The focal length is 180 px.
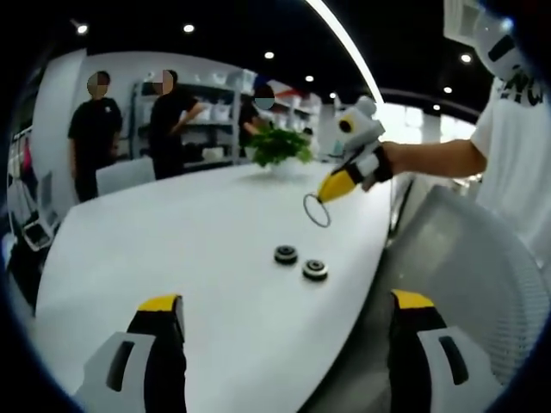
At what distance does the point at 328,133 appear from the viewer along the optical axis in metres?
4.83

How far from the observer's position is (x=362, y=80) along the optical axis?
351.3cm

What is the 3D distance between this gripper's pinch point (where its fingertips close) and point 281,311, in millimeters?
130

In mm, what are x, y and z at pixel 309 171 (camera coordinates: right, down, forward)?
(199, -282, 1280)

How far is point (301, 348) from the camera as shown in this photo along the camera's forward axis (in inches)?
6.54

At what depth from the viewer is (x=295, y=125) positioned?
3.86m

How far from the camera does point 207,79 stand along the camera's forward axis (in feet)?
6.06

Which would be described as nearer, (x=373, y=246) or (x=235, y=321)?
(x=235, y=321)

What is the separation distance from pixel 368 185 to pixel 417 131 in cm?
521.0

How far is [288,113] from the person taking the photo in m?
3.45

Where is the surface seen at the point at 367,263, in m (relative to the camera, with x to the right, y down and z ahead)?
(0.167, 0.103, 0.320)

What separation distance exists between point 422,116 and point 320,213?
527.6 centimetres

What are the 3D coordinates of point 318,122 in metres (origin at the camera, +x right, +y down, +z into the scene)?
(0.999, -2.427, 4.539)

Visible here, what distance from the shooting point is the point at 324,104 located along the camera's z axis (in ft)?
15.35

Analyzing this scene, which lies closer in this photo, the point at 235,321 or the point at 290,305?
the point at 235,321

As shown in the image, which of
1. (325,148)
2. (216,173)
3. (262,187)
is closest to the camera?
(262,187)

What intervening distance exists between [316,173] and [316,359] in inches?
46.45

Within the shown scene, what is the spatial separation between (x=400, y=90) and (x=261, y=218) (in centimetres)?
506.3

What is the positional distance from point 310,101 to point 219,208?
15.478ft

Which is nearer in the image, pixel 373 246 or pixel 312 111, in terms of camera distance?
pixel 373 246

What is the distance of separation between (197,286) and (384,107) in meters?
5.60

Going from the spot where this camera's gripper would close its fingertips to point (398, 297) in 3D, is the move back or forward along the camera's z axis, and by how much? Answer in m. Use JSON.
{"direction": "back", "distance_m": 0.028}

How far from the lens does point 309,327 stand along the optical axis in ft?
0.64

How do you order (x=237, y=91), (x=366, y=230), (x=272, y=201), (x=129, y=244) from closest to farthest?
(x=129, y=244) → (x=366, y=230) → (x=272, y=201) → (x=237, y=91)

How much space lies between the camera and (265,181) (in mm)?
930

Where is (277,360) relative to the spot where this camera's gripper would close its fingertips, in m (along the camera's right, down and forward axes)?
(-0.008, 0.105, 0.035)

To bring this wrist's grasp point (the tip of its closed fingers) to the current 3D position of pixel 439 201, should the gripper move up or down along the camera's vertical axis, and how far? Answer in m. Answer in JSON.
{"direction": "up", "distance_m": 0.076}
